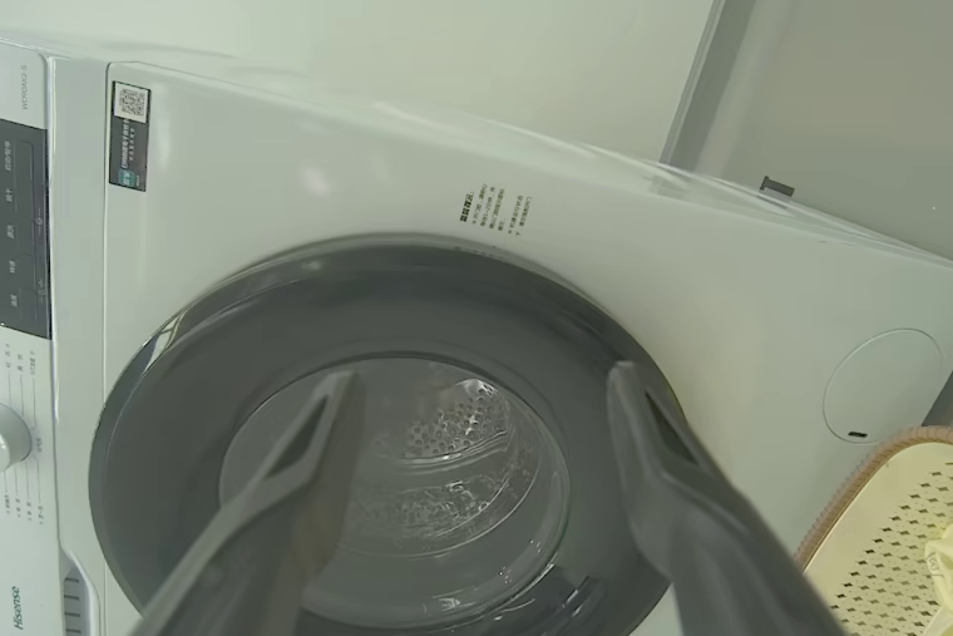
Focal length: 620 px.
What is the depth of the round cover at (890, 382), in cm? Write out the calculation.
Actual size ~ 11.0 cm
Endpoints: (824, 416), (942, 357)
Size in pixels = sqrt((942 - 824)**2 + (416 - 357)**2) = 132 px
Depth = focal length * actual size / size in pixels = 620 * 11.0 / 132 = 51.7 cm
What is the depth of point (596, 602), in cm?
54.0
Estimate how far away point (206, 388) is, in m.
0.439
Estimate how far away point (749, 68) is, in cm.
102.6
